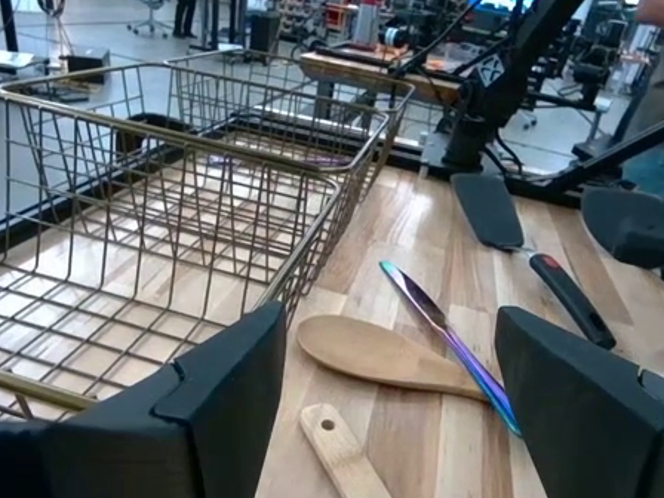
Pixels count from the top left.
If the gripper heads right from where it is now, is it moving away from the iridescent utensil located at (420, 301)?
nope

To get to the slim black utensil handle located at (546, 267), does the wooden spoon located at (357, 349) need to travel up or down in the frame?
up

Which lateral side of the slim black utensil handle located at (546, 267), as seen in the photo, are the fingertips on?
left

